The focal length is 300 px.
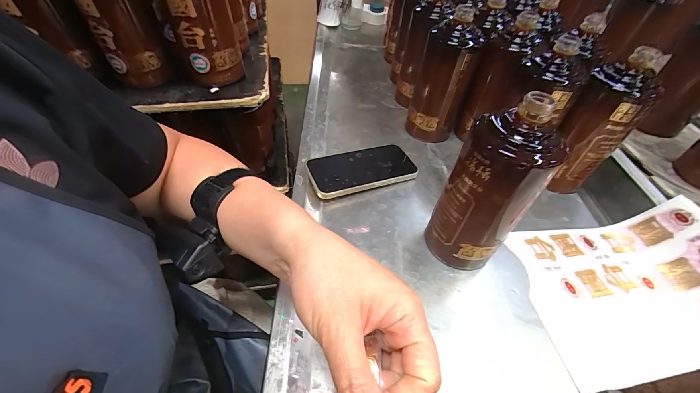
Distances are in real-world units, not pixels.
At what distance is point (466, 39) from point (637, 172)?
0.314 metres

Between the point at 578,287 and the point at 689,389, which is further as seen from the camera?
the point at 578,287

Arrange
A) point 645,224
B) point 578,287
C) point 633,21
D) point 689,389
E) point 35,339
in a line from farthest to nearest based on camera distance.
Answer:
point 633,21, point 645,224, point 578,287, point 689,389, point 35,339

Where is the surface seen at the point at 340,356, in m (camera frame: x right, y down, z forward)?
(-0.005, 0.086, 0.163)

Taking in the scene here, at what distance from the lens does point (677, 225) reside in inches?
14.37

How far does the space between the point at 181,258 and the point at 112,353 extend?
0.094 meters

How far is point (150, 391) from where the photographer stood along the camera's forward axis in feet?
0.587

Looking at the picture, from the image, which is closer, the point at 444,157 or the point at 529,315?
the point at 529,315

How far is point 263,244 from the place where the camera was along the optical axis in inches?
9.15

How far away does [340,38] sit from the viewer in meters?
0.807

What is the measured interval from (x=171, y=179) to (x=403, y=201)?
0.913ft

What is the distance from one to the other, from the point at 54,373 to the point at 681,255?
1.837 ft

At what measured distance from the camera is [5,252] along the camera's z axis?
0.140 metres

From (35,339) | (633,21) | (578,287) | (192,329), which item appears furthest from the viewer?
(633,21)

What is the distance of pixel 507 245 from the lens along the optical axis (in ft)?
1.234

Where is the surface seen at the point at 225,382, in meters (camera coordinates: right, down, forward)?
(-0.114, 0.170, 0.278)

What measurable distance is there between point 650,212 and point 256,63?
2.071ft

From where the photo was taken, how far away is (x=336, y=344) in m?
0.166

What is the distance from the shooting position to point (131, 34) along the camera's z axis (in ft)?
1.319

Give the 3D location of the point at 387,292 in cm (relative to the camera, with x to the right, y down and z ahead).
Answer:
(2.2, 5.8, 18.3)

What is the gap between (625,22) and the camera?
553mm

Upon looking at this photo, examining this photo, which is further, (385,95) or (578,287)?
(385,95)

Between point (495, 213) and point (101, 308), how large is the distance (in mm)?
302
